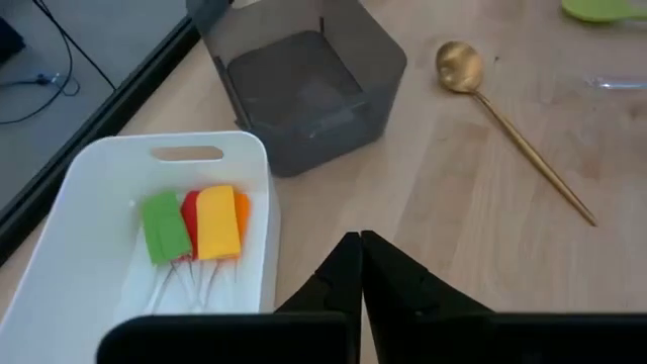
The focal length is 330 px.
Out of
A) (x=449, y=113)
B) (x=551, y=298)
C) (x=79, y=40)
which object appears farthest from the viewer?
(x=79, y=40)

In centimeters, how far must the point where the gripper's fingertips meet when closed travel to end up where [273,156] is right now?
15.8

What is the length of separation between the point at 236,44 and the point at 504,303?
35.2 cm

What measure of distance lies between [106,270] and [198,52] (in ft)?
0.86

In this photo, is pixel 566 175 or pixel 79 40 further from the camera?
pixel 79 40

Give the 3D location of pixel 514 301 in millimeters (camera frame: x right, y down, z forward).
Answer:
(134, 83, 231)

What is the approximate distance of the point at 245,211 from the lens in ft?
0.90

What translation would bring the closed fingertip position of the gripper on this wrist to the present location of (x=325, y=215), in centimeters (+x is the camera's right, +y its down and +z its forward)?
(-1.1, 0.6, 16.5)

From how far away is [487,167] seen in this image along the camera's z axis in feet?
0.93

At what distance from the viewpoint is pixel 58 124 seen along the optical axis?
1492 millimetres

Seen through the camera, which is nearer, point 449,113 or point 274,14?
point 449,113

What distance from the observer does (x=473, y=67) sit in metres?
0.31

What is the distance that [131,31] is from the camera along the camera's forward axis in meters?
1.76

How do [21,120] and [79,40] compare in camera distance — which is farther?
[79,40]

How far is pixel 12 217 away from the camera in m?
0.28

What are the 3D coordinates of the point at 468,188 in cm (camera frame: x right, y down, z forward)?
(12.0, 0.2, 27.5)

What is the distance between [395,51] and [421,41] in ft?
0.45

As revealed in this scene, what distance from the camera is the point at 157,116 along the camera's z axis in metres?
0.34

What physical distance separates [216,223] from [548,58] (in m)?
0.36

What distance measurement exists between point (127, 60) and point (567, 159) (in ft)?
6.35

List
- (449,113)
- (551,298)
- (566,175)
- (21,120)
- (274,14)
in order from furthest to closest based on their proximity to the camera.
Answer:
(21,120)
(274,14)
(449,113)
(566,175)
(551,298)

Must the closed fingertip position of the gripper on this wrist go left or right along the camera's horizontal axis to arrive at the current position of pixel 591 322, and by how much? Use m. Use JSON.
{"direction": "right", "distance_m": 0.018}

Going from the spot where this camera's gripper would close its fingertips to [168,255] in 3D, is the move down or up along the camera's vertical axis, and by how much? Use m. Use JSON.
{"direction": "down", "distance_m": 0.033}

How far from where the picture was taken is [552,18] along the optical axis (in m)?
0.36

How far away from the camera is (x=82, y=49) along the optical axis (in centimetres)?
172.0

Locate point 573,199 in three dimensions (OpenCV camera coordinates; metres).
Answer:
(0.197, 0.011, 0.259)
